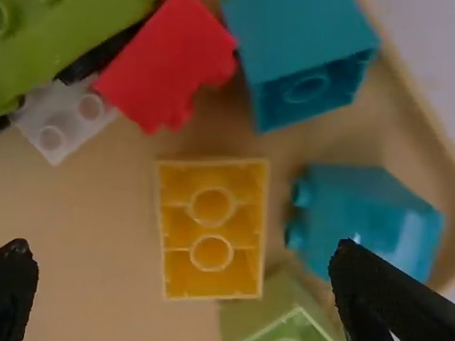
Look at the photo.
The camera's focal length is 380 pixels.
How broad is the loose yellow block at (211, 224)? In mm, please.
31mm.
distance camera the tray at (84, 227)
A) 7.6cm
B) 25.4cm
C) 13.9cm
C
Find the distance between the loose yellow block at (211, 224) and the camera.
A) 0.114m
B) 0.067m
A
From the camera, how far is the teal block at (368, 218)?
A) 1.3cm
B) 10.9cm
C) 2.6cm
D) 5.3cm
B
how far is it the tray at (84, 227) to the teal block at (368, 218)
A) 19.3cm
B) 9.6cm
B
